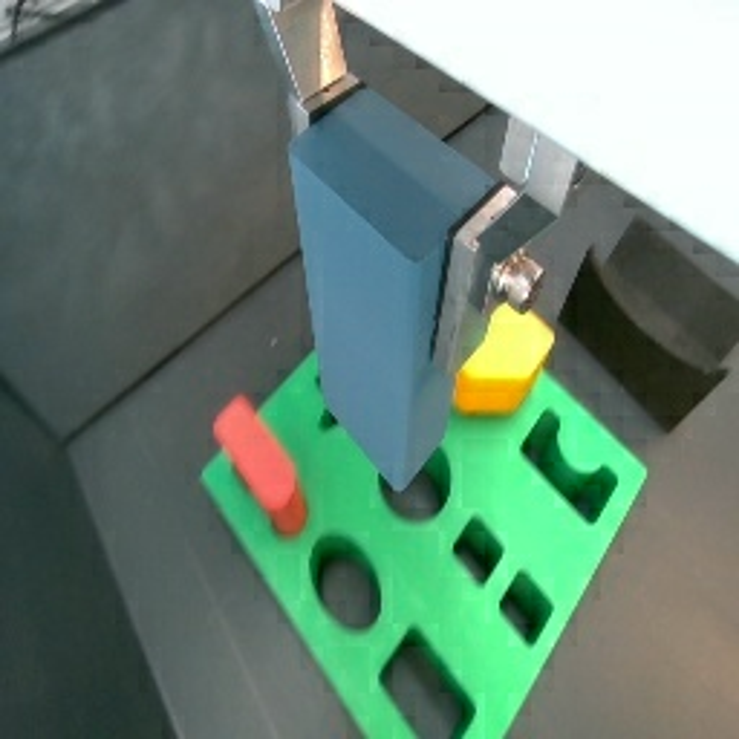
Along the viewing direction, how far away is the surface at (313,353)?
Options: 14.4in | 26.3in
14.4in
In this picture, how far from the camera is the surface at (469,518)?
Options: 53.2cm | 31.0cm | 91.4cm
31.0cm
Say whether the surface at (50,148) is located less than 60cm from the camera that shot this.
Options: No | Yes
Yes
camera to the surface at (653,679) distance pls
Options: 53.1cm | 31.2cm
31.2cm
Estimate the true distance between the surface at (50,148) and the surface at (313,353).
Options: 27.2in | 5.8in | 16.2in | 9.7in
9.7in
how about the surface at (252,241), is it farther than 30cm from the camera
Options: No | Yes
Yes
